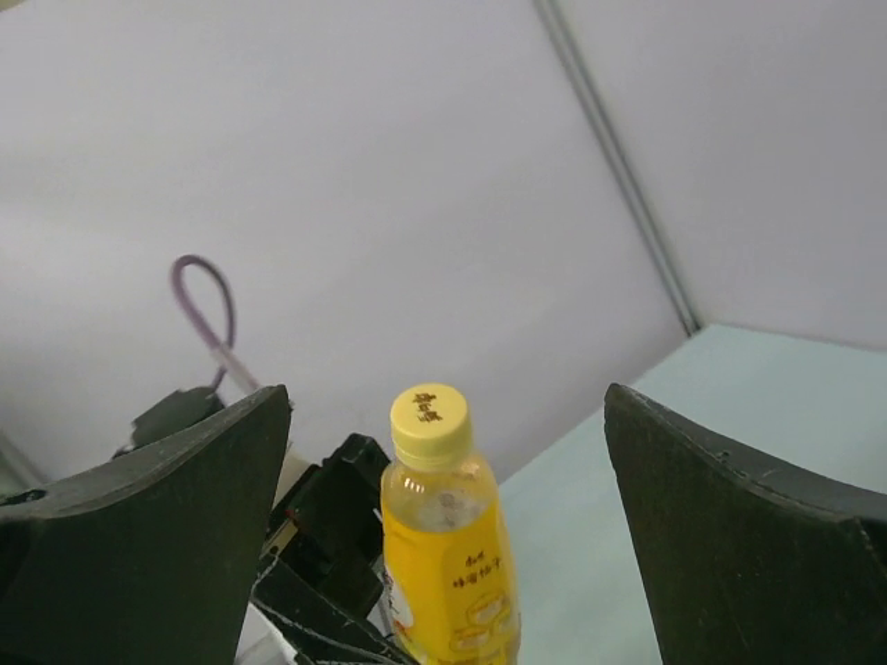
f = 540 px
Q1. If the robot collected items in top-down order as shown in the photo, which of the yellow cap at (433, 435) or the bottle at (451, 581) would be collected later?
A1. the bottle

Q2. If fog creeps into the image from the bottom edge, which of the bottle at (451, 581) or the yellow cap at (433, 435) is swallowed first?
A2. the bottle

